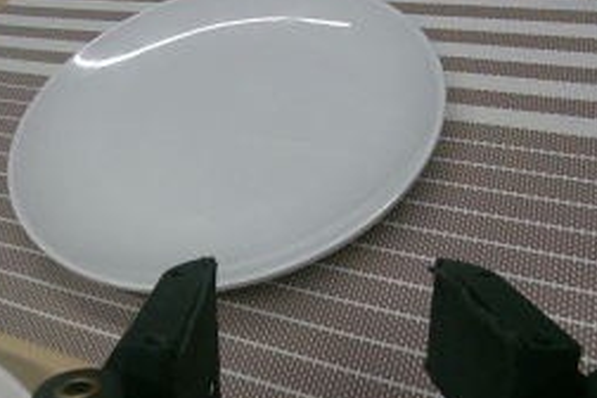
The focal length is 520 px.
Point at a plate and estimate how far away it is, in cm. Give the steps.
Location: (228, 136)
Endpoints: (19, 220), (434, 53)
Apparent size = sqrt((434 - 19)**2 + (220 - 53)**2) = 447 px
True size ~ 19.4 cm
Depth = focal length * true size / apparent size = 520 * 19.4 / 447 = 22.6 cm
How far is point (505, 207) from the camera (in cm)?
20.1
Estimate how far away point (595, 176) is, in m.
0.202
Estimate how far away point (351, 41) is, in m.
0.261
